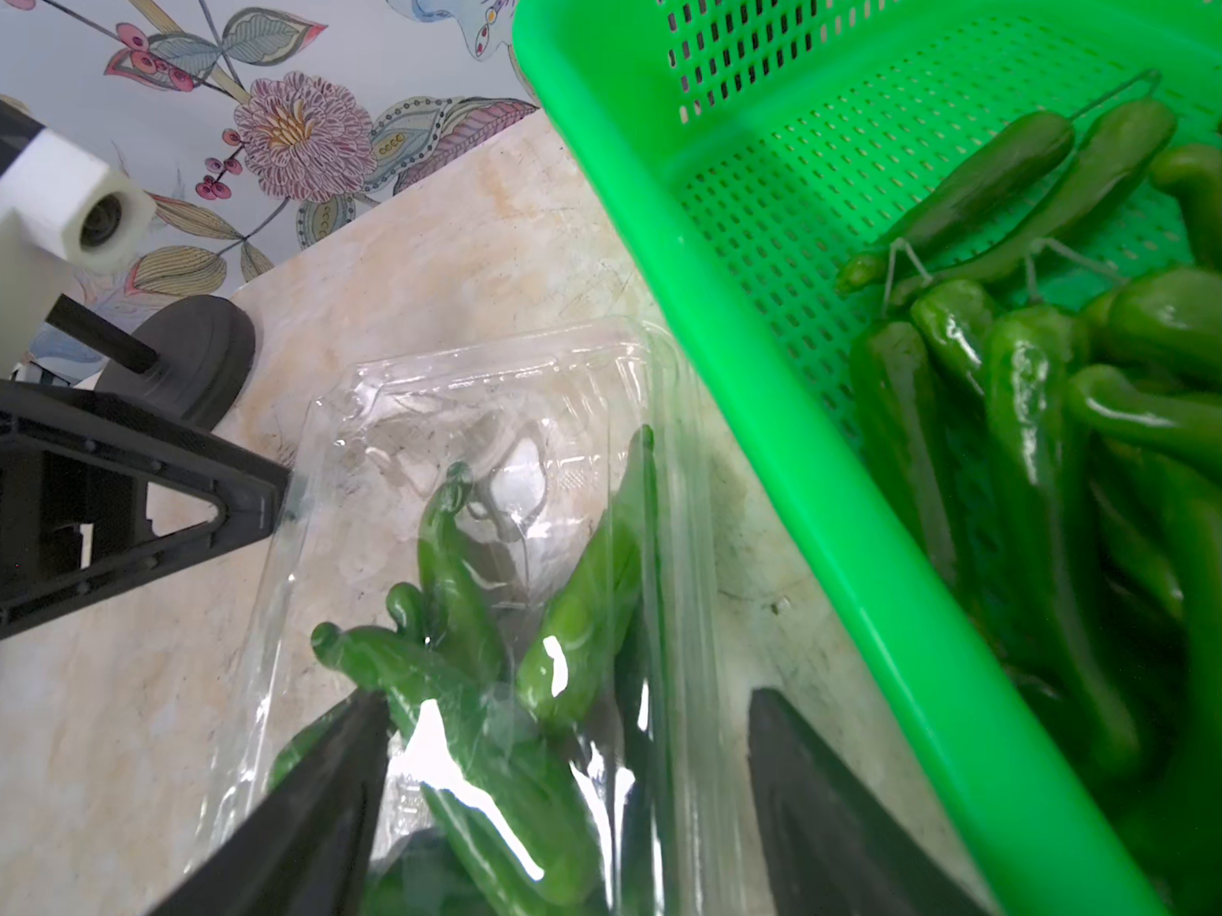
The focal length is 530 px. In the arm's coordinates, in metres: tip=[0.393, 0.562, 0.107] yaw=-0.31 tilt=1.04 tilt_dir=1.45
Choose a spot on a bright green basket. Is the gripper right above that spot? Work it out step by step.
Bright green basket: at (764, 110)
Where the gripper would land: (638, 746)
Gap right in the image ≈ 0.079 m
Gap up in the image ≈ 0.256 m
Image right, in the arm's axes = (cos(yaw), sin(yaw)) = (cos(-0.31), sin(-0.31)) = (0.952, -0.305)
Image up, in the arm's axes = (-sin(yaw), cos(yaw)) = (0.305, 0.952)
Move = gap right · image right + gap up · image up = 0.079 · (0.952, -0.305) + 0.256 · (0.305, 0.952) = (0.153, 0.220) m
New position = tip + move = (0.393, 0.562) + (0.153, 0.220) = (0.546, 0.782) m
Distance to move = √(0.153² + 0.220²) = 0.268 m
Lined up (within 0.02 m)? 0.268 ≥ 0.02, so no
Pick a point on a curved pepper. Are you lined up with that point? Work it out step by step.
Curved pepper: at (1037, 439)
Where the gripper would land: (638, 746)
Gap right in the image ≈ 0.113 m
Gap up in the image ≈ 0.064 m
Image right, in the arm's axes = (cos(yaw), sin(yaw)) = (cos(-0.31), sin(-0.31)) = (0.952, -0.305)
Image up, in the arm's axes = (-sin(yaw), cos(yaw)) = (0.305, 0.952)
Move = gap right · image right + gap up · image up = 0.113 · (0.952, -0.305) + 0.064 · (0.305, 0.952) = (0.127, 0.026) m
New position = tip + move = (0.393, 0.562) + (0.127, 0.026) = (0.520, 0.588) m
Distance to move = √(0.127² + 0.026²) = 0.130 m
Lined up (within 0.02 m)? 0.130 ≥ 0.02, so no
